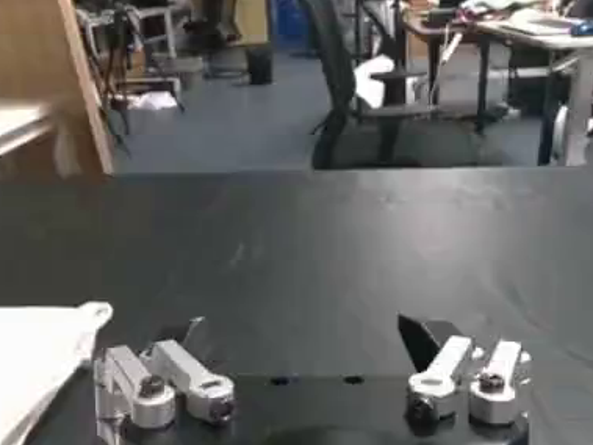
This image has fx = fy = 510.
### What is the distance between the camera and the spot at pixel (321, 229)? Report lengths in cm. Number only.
48.8

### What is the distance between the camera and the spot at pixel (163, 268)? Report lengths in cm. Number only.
44.0

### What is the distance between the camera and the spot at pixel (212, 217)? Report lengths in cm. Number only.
52.7

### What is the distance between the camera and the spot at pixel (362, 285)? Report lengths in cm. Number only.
39.8

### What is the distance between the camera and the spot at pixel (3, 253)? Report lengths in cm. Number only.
48.5

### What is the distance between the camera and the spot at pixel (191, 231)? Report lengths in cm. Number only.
50.4

